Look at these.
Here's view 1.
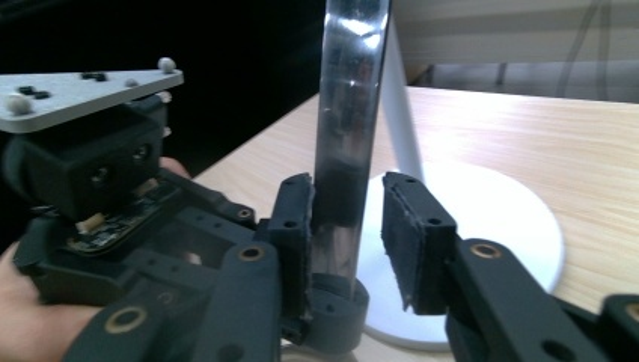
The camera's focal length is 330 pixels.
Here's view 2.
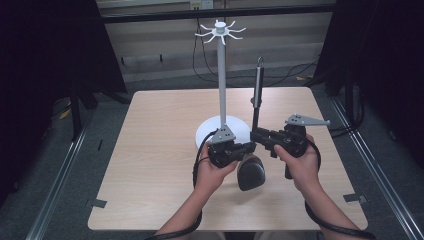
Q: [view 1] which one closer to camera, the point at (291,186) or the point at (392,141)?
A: the point at (291,186)
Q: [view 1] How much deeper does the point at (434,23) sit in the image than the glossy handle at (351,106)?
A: 1447 mm
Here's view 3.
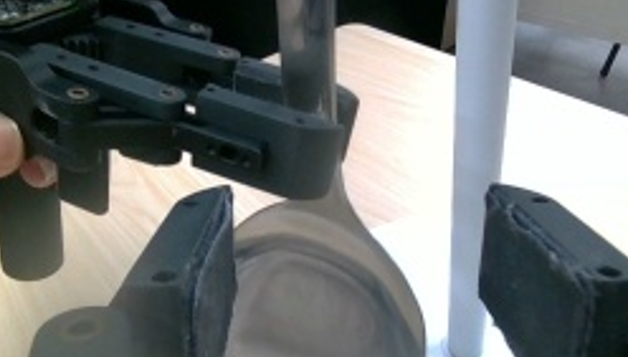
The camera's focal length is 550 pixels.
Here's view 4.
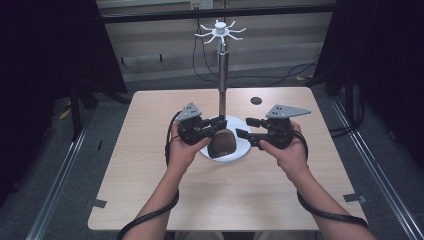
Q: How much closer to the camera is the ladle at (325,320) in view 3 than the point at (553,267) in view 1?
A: 70 mm
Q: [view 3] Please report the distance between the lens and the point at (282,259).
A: 167 mm
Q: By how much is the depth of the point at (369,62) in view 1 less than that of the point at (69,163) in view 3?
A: 57 mm
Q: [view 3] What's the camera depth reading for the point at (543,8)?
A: 1589 mm
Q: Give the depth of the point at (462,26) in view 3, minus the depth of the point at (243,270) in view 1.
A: 117 mm
